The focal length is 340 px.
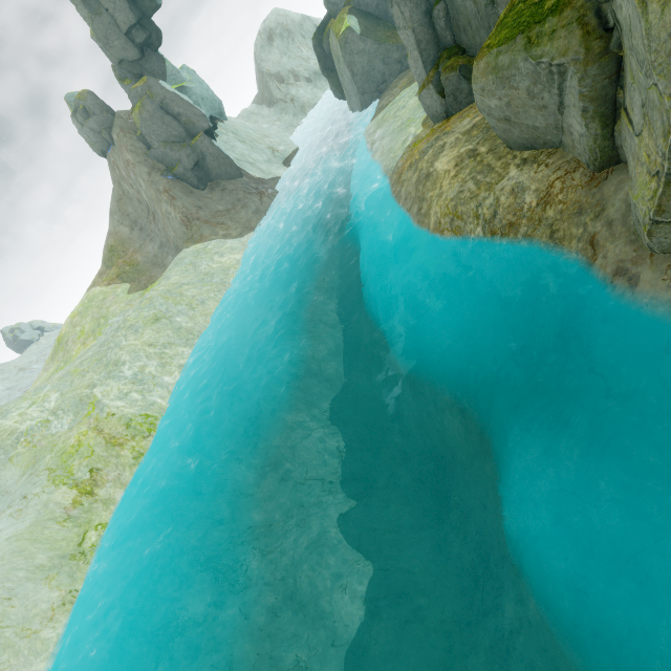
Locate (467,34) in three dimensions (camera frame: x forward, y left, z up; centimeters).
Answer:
(1205, -473, 1083)

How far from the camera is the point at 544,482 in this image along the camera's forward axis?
23.7 ft

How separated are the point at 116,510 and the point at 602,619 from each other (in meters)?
19.0

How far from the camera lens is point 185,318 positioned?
79.5 feet

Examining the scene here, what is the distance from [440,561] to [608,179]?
14490mm

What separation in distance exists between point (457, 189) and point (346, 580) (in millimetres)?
14496

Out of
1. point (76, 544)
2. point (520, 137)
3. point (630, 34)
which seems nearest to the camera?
point (630, 34)

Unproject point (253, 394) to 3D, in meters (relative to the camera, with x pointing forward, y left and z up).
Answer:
(19.33, 4.74, -3.41)

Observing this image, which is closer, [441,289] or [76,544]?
[441,289]

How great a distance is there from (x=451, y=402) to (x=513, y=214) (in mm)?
6914

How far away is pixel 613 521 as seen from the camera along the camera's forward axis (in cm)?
598

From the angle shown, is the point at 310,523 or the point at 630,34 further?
the point at 310,523

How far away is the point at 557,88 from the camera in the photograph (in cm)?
680

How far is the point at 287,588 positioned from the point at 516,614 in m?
8.24

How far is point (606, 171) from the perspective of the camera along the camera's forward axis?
6719 mm

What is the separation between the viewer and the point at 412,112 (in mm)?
19016

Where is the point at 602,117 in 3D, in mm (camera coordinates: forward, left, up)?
(6328, -5033, 4103)

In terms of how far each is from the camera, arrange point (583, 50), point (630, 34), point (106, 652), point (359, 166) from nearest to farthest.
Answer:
point (630, 34), point (583, 50), point (106, 652), point (359, 166)

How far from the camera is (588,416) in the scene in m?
6.98

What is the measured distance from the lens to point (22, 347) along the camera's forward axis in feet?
209

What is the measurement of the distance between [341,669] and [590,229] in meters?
15.0

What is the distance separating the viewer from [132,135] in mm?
33875

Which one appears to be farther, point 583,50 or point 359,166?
point 359,166
